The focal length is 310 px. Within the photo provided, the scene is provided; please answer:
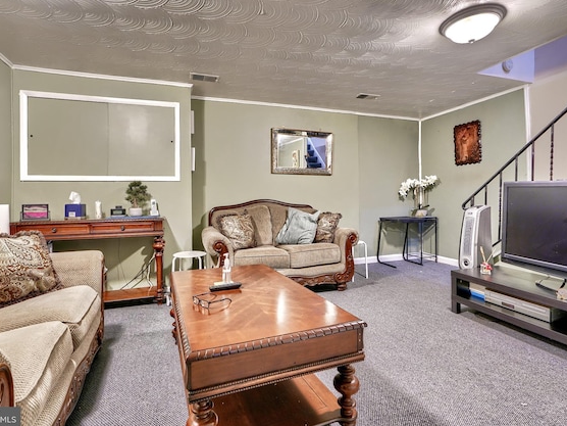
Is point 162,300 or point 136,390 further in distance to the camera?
point 162,300

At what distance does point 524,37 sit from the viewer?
2704 mm

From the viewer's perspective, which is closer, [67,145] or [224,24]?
[224,24]

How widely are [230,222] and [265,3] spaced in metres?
2.25

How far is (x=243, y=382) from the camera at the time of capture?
112cm

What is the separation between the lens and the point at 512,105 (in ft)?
13.5

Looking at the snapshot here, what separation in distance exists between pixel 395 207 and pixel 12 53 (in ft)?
17.7

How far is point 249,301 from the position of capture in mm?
1617

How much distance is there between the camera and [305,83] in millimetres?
3683

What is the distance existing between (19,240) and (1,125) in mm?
1858

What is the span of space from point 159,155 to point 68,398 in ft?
9.06

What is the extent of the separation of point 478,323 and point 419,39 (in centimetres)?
251

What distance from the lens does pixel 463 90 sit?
4080 millimetres

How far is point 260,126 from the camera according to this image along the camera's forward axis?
175 inches

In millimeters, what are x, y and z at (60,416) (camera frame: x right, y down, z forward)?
(-922, 839, 1244)

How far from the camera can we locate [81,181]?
3.32 meters

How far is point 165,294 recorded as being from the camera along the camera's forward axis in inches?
127

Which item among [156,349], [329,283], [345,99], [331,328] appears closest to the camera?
[331,328]

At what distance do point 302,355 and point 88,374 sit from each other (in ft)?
4.88

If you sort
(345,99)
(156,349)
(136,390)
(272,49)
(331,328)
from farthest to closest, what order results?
(345,99), (272,49), (156,349), (136,390), (331,328)

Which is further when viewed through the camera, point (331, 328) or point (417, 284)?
point (417, 284)

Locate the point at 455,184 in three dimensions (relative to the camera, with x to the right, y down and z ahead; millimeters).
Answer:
(2718, -454, 4906)

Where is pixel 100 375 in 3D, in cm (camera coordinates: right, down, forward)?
(-112, 99, 185)
